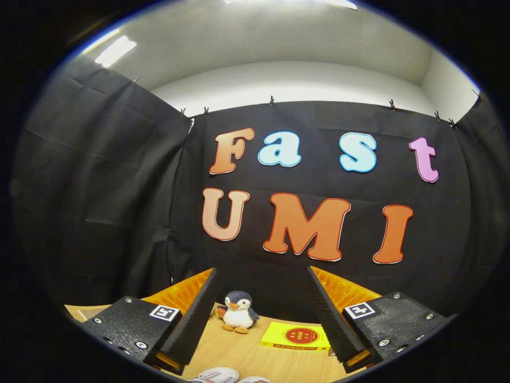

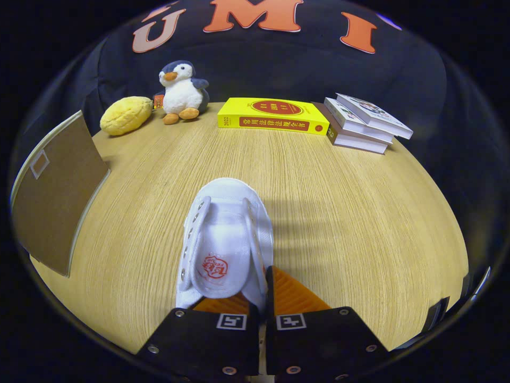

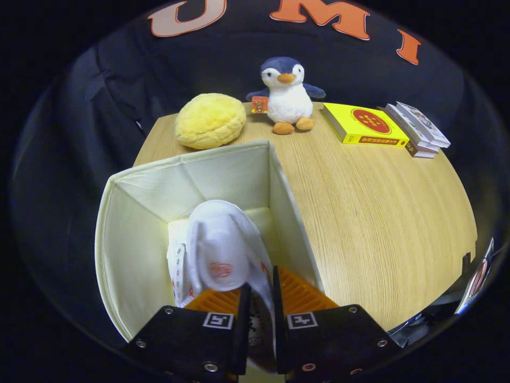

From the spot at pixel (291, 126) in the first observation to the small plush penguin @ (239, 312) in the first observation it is 103.7 centimetres.
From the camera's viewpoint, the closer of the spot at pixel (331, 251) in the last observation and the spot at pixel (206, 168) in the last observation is the spot at pixel (206, 168) in the last observation.
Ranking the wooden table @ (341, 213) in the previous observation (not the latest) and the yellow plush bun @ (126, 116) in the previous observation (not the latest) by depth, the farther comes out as the yellow plush bun.
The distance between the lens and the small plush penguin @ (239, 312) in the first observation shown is 48.7 centimetres.
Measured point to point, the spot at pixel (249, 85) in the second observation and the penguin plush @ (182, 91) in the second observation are 28.9 centimetres apart.
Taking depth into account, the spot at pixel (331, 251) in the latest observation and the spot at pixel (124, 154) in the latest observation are 92.2 centimetres apart.
